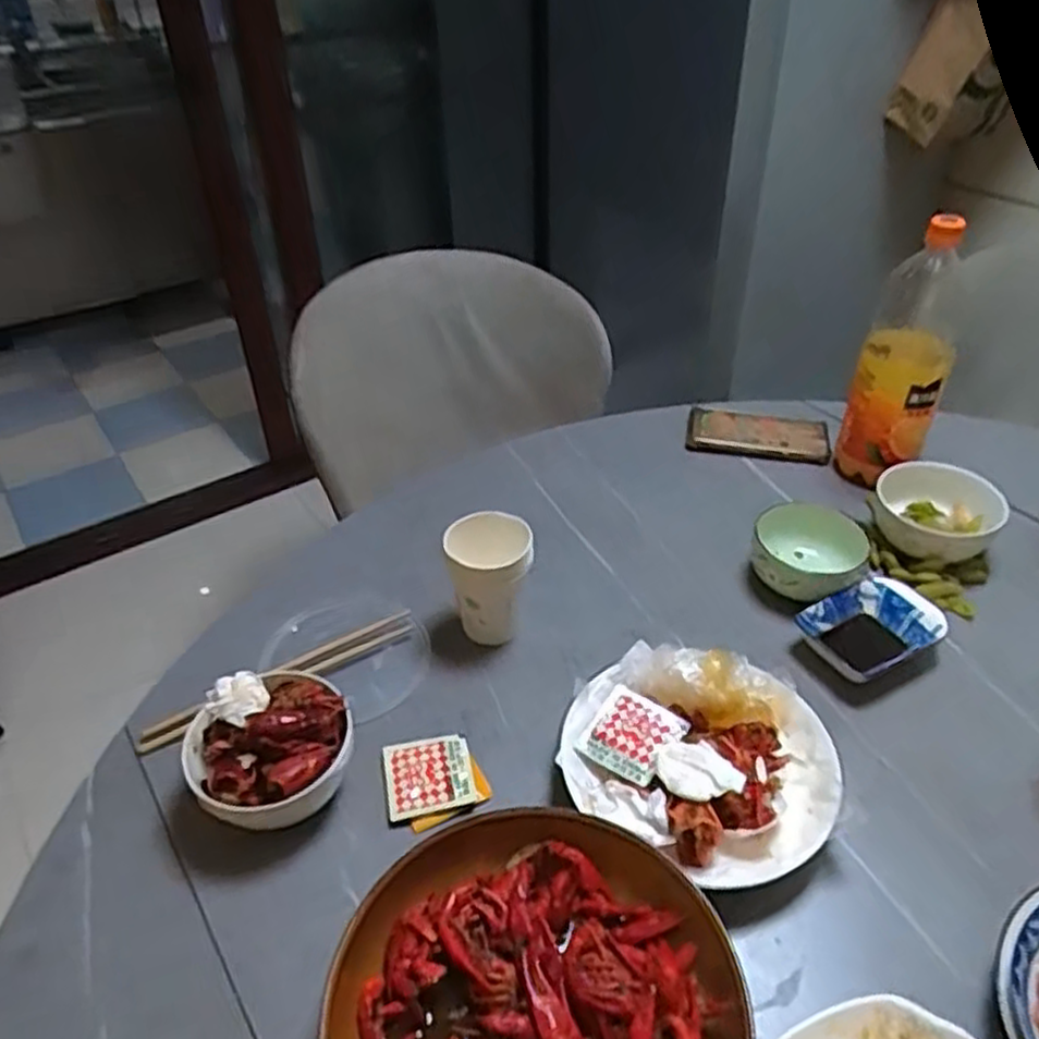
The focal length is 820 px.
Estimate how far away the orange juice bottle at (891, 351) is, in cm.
83.4
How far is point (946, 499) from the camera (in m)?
0.776
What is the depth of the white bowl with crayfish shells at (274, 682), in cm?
59.9
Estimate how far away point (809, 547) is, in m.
0.749
